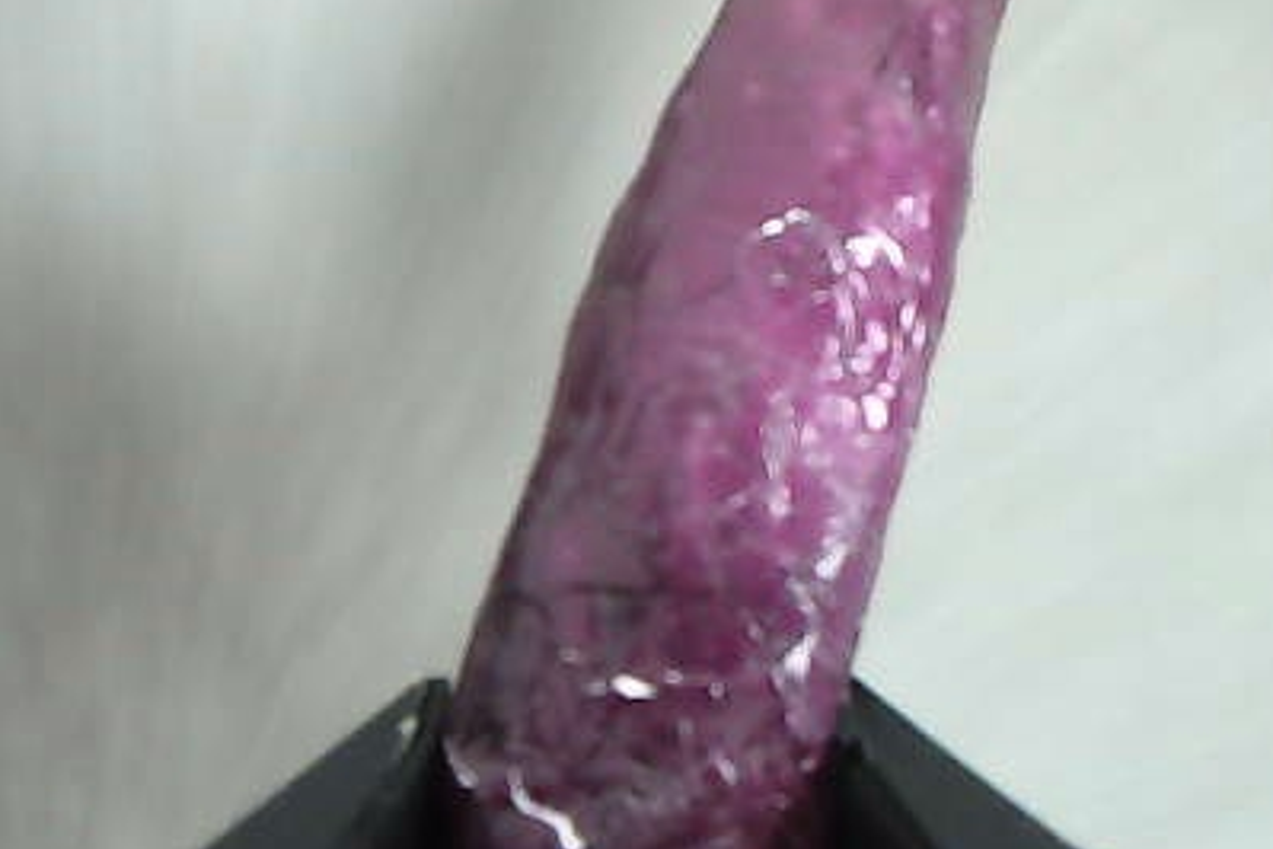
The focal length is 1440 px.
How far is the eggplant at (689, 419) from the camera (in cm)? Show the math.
Physical span ≈ 2.7 cm
Opposite edges: (557, 393), (905, 462)
Span in pixels = √((905 − 557)² + (462 − 393)²) = 355 px
Depth = focal length × physical span ÷ span in pixels = 1440 × 2.7 ÷ 355 = 11.0 cm
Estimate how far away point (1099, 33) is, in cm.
21.8
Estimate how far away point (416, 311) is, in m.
0.200
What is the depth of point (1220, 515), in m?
0.213
